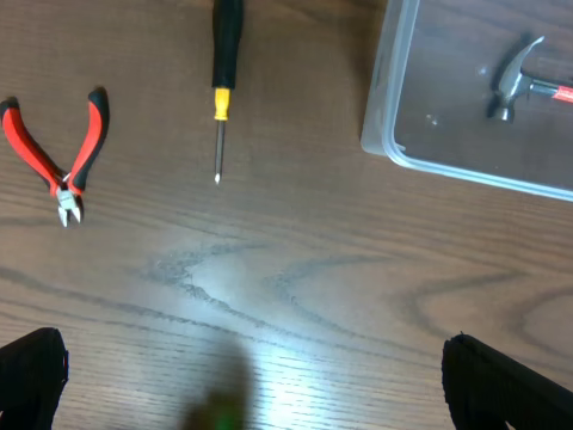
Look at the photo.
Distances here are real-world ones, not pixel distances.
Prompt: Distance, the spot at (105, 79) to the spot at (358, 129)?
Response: 8.2 in

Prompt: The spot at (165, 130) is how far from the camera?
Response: 12.1 in

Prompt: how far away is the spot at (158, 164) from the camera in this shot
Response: 12.2 in

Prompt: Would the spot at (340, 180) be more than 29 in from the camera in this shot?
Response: no

